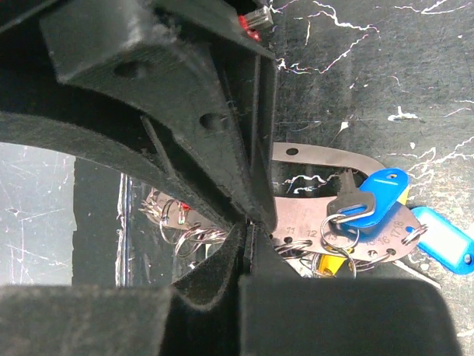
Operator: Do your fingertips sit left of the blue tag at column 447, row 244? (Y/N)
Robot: Y.
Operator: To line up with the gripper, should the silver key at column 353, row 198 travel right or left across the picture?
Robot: left
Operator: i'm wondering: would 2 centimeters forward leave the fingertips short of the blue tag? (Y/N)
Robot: N.
